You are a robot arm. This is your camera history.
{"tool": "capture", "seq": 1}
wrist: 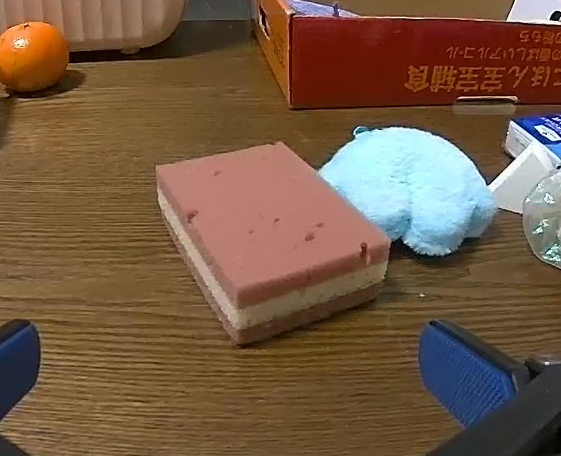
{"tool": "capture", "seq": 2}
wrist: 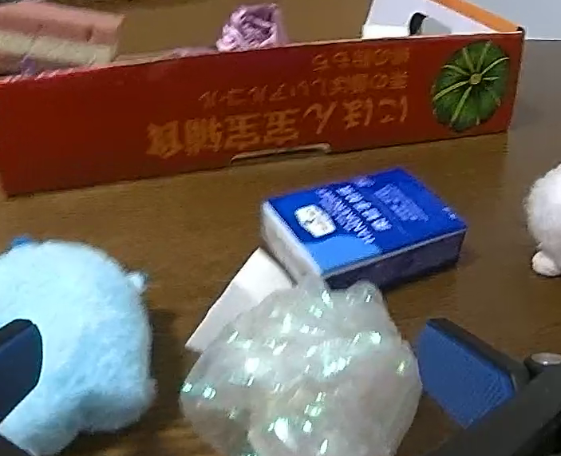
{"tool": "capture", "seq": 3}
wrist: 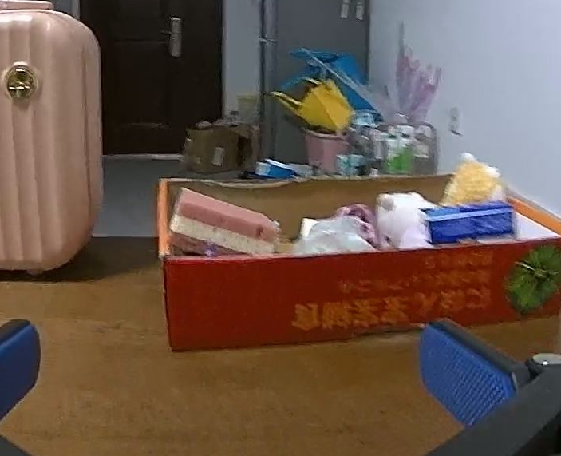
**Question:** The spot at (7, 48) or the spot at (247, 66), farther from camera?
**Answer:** The spot at (247, 66)

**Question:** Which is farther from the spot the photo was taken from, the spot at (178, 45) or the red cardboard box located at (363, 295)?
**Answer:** The spot at (178, 45)

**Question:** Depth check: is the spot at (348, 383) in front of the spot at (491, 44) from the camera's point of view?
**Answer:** Yes

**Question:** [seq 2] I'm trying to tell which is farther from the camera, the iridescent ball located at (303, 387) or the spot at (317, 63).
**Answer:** The spot at (317, 63)

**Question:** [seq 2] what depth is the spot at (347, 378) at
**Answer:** 15.0 cm

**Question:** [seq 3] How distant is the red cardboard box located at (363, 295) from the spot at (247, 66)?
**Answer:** 449.4 cm

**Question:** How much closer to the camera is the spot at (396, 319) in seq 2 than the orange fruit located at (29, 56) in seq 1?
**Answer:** 18.8 cm

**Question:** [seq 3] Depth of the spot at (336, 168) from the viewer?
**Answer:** 269.8 cm

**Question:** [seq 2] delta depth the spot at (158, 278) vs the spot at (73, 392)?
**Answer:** 9.1 cm

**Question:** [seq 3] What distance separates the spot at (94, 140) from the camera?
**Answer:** 55.6 cm

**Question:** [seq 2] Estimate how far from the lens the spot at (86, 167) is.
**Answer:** 31.5 cm

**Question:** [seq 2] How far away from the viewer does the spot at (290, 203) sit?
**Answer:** 25.6 cm

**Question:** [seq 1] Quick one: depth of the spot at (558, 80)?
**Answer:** 44.8 cm

